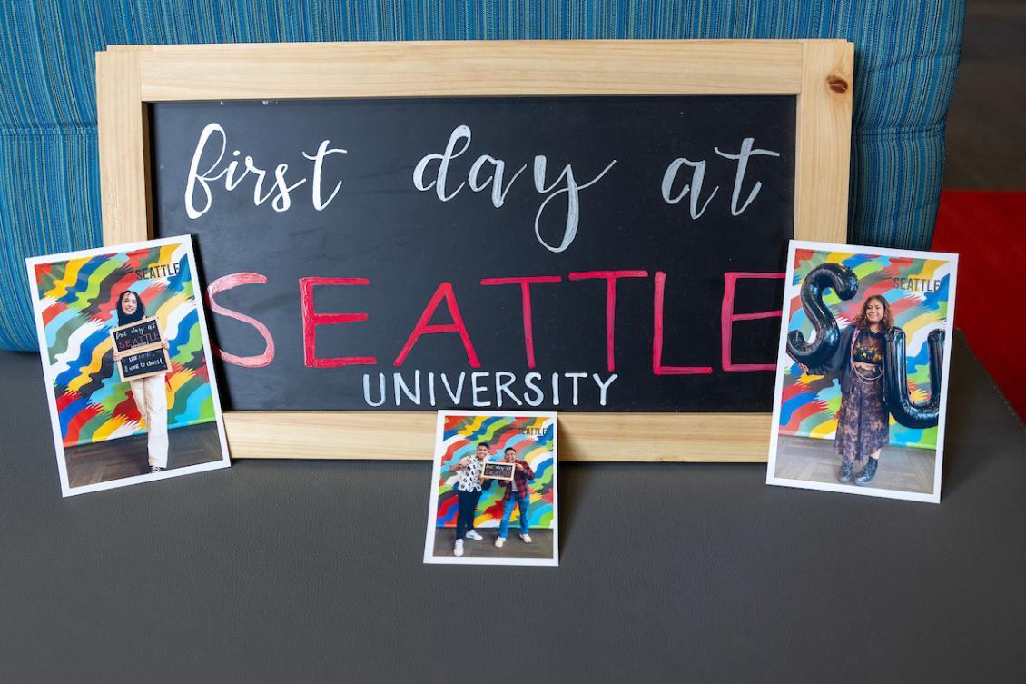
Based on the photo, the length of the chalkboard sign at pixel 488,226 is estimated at 47.3 centimetres.
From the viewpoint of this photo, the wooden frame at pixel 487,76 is 82.6 centimetres away.
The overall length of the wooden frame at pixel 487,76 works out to 47.2 centimetres.
